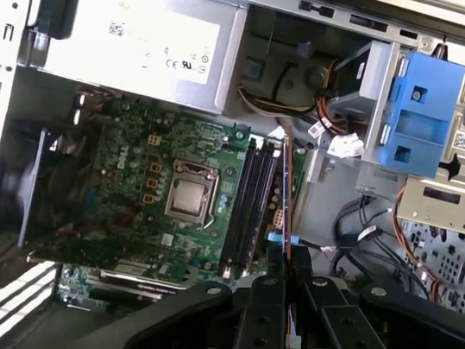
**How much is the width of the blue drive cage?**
Approx. 1.8 inches.

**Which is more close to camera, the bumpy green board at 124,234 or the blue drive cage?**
The blue drive cage.

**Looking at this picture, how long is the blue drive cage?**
Approx. 3.2 inches.

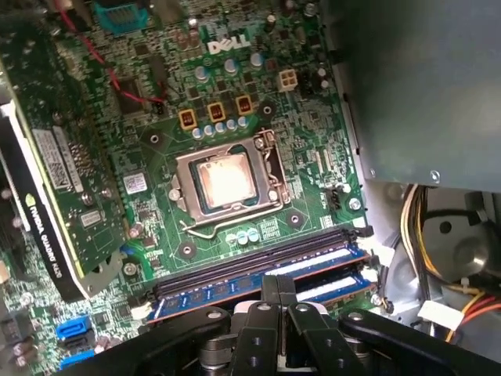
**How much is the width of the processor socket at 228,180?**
Approx. 1.9 inches.

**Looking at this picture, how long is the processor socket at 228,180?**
Approx. 2.9 inches.

